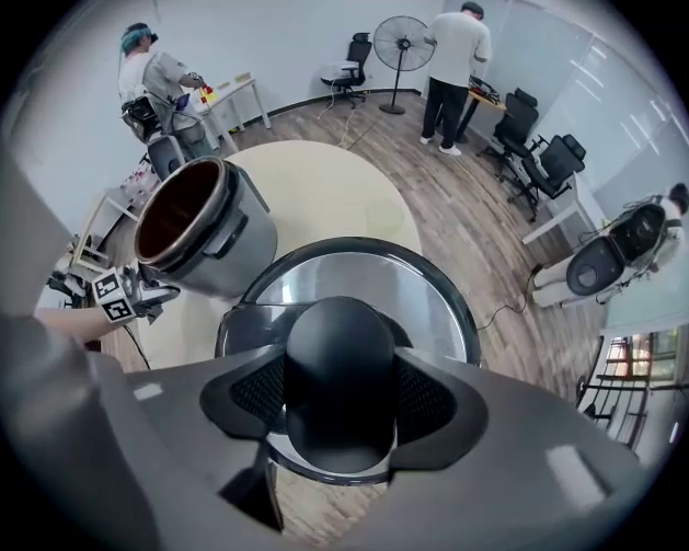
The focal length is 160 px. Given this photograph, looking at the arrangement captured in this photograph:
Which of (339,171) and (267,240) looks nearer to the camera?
(267,240)

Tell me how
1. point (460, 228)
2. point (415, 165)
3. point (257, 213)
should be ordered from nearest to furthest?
point (257, 213) → point (460, 228) → point (415, 165)

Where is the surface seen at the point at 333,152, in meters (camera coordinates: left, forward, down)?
(0.039, 0.521, -0.451)

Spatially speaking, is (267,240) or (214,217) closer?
(214,217)

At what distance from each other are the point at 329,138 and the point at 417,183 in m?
1.228

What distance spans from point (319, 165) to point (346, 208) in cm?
21.9

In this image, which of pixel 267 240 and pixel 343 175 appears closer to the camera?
pixel 267 240

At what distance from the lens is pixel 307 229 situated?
0.424 metres

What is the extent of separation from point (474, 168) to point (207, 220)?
2.649 metres

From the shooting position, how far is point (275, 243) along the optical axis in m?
0.382

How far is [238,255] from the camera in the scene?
264 millimetres

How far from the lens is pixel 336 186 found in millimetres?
468

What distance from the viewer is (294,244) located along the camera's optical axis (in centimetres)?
41.1

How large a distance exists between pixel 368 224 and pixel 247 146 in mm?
2567

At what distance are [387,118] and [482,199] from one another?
178.6 centimetres

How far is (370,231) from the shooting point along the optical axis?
1.324ft

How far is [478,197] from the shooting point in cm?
141.1

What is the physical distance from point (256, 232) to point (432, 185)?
1.772 meters

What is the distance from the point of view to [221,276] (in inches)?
10.22

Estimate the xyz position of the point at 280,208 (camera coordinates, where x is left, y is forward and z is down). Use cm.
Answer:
(18.8, 44.9, -19.8)

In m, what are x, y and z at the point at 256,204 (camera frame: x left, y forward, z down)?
(0.168, 0.280, -0.136)

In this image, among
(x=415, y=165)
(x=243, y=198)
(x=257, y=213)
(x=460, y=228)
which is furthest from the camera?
(x=415, y=165)

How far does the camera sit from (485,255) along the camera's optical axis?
123.1 centimetres
